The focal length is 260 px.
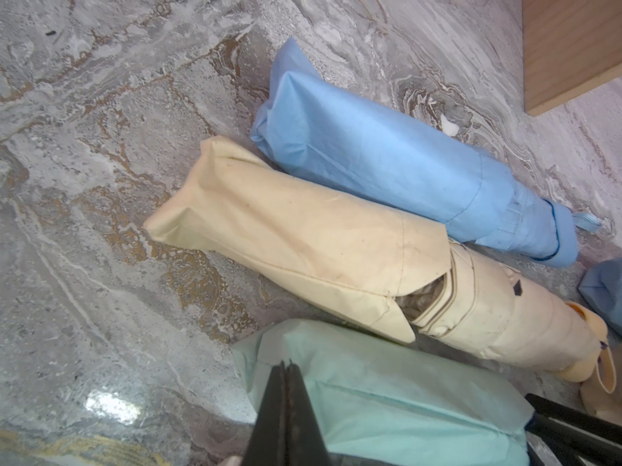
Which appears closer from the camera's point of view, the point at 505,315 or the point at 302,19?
the point at 505,315

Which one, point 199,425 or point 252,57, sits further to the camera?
point 252,57

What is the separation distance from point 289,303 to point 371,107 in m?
0.121

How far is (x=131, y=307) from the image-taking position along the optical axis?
140 mm

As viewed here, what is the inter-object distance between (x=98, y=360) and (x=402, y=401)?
0.157 metres

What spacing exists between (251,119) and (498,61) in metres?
0.269

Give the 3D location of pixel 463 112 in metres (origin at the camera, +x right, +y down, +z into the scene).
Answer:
(0.140, -0.105, 0.256)

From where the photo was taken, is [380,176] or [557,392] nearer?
[380,176]

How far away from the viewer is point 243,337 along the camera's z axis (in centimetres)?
16.0

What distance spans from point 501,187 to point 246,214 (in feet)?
0.500

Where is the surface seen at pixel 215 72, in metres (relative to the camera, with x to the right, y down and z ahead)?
(-0.067, -0.106, 0.176)

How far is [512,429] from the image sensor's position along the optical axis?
0.487 ft

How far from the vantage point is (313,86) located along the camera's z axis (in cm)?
13.4

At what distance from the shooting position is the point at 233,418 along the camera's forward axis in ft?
0.499

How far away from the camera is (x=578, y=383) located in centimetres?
25.6

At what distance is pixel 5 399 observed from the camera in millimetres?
116

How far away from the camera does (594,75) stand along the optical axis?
238mm
